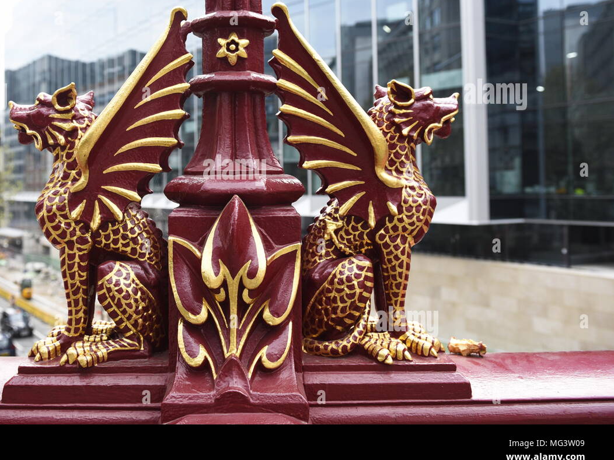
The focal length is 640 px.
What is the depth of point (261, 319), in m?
1.29
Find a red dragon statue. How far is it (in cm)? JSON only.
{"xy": [358, 201], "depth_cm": 139.0}
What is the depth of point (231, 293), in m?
1.26
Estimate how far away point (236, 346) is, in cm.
124.2
